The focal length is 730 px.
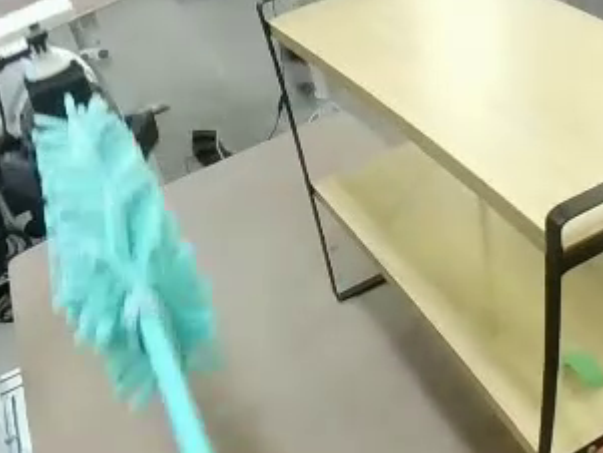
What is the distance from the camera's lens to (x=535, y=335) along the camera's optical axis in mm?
522

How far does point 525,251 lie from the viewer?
1.957 ft

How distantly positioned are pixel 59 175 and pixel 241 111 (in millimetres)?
2794

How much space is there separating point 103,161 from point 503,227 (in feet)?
1.19

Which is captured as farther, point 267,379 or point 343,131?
point 343,131

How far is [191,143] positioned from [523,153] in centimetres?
273.4

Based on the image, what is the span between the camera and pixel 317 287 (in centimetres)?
86.1

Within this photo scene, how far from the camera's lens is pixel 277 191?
1039 mm

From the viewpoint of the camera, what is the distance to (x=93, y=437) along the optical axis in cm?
74.8

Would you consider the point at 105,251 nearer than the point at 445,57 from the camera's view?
Yes

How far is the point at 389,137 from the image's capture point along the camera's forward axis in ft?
3.54

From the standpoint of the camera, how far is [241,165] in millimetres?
1114

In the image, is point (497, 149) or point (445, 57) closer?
point (497, 149)

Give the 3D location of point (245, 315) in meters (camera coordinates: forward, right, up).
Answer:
(0.851, -0.066, -0.105)

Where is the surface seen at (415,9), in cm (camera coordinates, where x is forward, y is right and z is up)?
(58.5, 9.7, 18.3)

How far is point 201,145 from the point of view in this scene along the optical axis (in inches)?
117.20

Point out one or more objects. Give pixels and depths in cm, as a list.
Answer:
- green scrap (585,367): 48.8 cm

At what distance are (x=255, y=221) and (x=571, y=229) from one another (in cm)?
69.6
